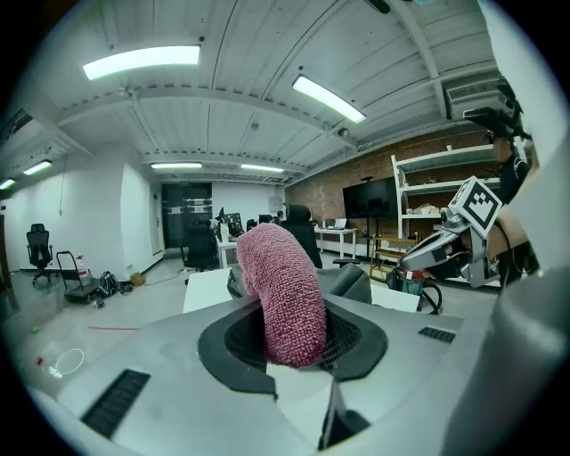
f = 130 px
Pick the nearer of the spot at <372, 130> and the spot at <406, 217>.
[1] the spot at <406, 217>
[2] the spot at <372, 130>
1
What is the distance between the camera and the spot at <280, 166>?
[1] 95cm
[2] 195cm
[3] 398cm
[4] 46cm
3
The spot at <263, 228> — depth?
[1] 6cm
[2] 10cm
2
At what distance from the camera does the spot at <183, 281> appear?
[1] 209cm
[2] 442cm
1
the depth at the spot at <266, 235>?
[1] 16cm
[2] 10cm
2
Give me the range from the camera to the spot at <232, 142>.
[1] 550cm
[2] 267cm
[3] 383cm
2
